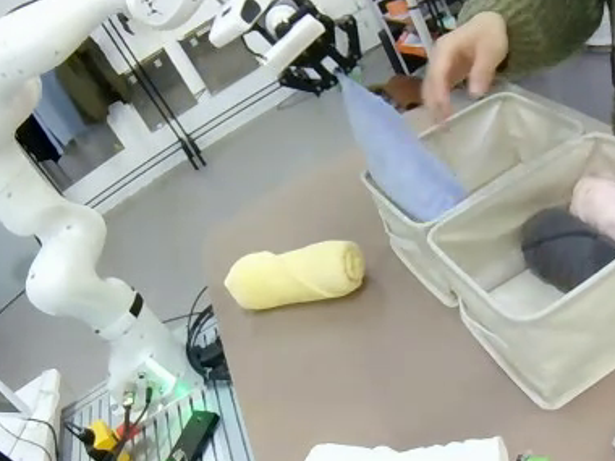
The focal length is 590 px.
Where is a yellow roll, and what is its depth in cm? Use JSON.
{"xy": [324, 270], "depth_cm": 87.0}
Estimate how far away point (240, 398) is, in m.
0.86
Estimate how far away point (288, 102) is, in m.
4.34
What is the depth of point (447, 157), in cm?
90.4
